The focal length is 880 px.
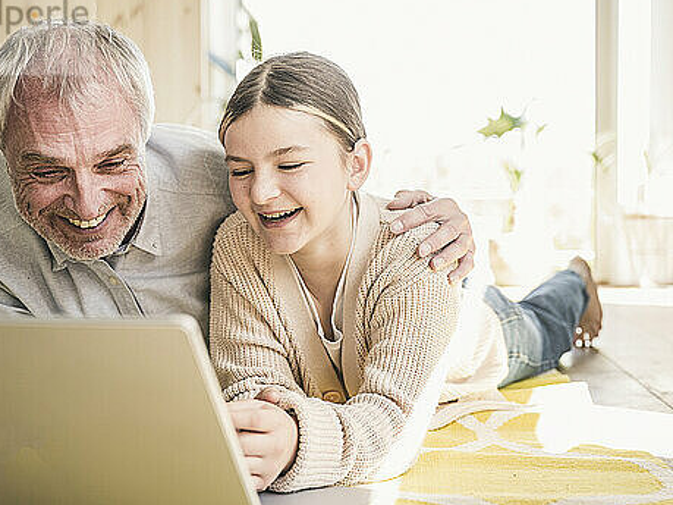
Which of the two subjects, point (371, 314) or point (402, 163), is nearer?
point (371, 314)

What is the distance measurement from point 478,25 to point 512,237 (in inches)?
48.5

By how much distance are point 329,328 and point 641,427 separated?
532 millimetres

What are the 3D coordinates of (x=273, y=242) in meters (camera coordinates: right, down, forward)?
(-0.08, -0.01, 1.14)

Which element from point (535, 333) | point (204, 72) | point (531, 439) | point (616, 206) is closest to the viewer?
point (531, 439)

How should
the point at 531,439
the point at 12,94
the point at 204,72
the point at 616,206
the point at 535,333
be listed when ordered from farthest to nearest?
the point at 616,206 → the point at 204,72 → the point at 535,333 → the point at 531,439 → the point at 12,94

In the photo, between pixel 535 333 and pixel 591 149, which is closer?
pixel 535 333

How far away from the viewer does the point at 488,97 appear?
180 inches

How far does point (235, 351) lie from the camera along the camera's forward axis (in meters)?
1.18

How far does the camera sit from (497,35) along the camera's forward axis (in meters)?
4.54

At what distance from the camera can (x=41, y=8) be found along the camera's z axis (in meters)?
3.53

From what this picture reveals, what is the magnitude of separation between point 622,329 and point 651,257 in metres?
1.84

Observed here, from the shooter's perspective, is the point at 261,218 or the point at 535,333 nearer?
the point at 261,218

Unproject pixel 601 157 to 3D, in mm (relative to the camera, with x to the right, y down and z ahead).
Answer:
(1345, -479, 4484)

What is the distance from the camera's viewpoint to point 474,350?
1508 millimetres

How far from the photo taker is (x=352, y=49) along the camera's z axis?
4.59 meters

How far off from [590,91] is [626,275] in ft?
3.13

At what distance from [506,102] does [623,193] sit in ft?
2.49

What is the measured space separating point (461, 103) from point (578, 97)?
23.5 inches

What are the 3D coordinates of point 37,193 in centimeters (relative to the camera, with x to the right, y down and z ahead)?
(-39, -8, 113)

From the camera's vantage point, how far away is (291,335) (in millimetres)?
1214

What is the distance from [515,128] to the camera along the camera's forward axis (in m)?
4.27

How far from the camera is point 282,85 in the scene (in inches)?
44.2
